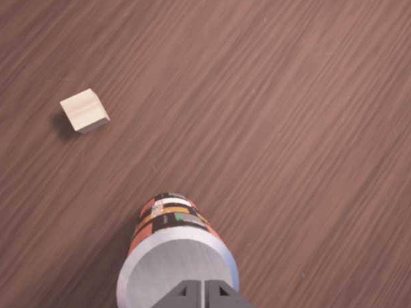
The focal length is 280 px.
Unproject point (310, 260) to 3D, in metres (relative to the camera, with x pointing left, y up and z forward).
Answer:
(-0.103, -0.104, 0.271)

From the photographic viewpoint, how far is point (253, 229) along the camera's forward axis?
0.860 feet

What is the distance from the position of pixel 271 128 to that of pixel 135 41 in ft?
0.482

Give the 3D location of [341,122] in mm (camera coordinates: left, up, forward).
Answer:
(-137, 31, 279)

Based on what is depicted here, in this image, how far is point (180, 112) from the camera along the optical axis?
9.94 inches

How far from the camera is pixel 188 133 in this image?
25.3cm

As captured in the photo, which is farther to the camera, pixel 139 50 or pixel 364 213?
pixel 364 213

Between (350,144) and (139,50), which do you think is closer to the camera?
(139,50)

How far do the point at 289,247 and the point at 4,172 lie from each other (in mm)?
258

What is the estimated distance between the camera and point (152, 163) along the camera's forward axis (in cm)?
24.8

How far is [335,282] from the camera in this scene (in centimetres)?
27.6

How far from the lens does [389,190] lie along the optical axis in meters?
0.287

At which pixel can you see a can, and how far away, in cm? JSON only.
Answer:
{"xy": [171, 254], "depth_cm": 11.7}

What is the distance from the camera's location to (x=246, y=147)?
26.2cm

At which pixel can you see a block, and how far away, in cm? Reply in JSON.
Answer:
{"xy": [85, 111], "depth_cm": 21.6}

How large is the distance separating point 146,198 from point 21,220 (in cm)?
10.1

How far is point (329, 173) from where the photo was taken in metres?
0.276

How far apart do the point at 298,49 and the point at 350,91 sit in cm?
6.9
